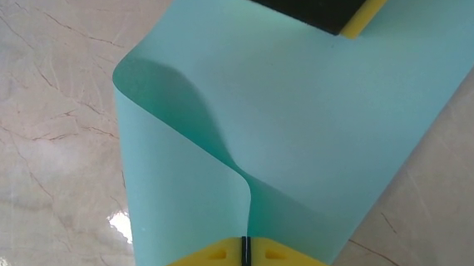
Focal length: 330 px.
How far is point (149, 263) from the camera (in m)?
0.110
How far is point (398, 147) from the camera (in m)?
0.092
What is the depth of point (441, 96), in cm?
9.1
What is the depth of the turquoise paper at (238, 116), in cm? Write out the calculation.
Actual span ≈ 10.8 cm
Opposite edges: (120, 132), (456, 88)
Span in pixels = √((456 - 120)² + (132 - 88)²) = 339 px
Distance = focal length · actual span / span in pixels = 330 · 10.8 / 339 = 10.5 cm
